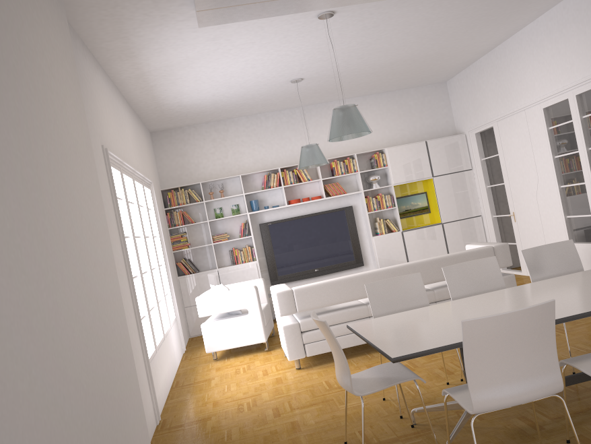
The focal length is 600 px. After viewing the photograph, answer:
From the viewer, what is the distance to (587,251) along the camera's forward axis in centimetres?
754

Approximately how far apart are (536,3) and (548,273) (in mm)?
3689

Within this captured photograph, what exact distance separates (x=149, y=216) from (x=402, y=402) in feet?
14.5

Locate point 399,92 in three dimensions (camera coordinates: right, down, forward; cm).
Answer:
(188, -234, 1073)

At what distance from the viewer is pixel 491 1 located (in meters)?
6.55

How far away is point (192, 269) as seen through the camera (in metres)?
9.93

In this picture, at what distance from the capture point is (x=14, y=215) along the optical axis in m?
2.22

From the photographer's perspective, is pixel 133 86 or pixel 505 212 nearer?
pixel 133 86

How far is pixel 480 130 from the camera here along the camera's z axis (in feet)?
32.2

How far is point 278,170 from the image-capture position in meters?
10.2

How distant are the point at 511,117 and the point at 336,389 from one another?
5.42 m

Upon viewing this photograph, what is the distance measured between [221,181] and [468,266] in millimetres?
6075

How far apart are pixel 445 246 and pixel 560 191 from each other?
274 centimetres

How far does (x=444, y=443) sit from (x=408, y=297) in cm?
134

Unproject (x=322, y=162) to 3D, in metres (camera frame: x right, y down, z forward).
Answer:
(0.38, -0.82, 8.29)

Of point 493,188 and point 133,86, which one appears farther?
point 493,188

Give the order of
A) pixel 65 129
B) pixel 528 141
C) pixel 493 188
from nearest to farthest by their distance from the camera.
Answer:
pixel 65 129 < pixel 528 141 < pixel 493 188

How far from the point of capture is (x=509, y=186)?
9225 mm

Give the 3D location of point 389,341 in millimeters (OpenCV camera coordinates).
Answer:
(555, 708, 3520)

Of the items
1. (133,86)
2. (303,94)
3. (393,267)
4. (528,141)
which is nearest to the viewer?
(393,267)

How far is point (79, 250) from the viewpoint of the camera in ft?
10.1

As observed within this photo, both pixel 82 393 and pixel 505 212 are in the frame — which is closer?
pixel 82 393

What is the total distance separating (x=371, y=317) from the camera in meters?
6.32
